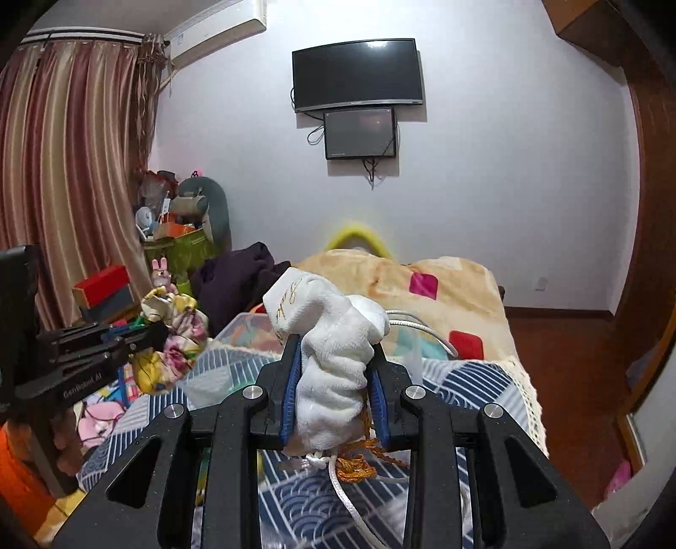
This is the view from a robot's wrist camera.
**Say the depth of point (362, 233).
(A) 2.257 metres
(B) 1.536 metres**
B

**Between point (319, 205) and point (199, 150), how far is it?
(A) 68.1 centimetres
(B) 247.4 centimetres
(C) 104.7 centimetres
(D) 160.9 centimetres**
C

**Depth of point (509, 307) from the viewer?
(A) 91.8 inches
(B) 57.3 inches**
B

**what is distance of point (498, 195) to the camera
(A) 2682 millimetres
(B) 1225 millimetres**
B

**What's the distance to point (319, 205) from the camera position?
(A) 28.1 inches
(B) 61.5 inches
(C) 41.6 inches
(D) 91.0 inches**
B

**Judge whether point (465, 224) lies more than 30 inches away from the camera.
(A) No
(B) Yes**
B

